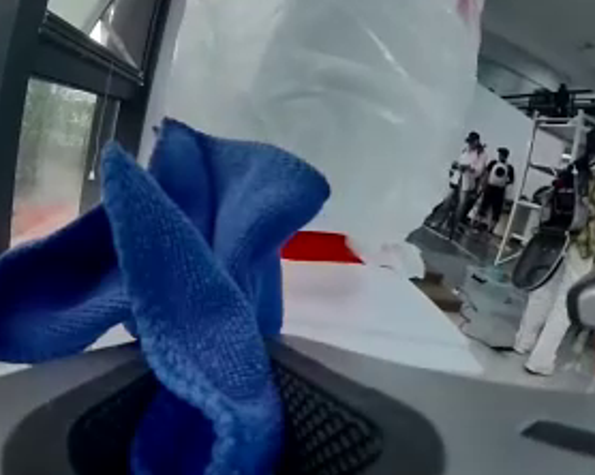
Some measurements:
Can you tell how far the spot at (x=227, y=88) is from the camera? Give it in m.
The depth is 0.16 m.

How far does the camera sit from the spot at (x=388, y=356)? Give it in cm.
Around 21 cm.

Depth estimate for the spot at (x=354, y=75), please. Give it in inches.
Around 6 in.

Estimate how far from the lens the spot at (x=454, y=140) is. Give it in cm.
Approximately 21 cm.

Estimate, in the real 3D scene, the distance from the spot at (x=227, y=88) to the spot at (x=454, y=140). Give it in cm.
Looks like 15 cm.

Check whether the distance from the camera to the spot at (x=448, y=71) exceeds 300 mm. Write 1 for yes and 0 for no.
0

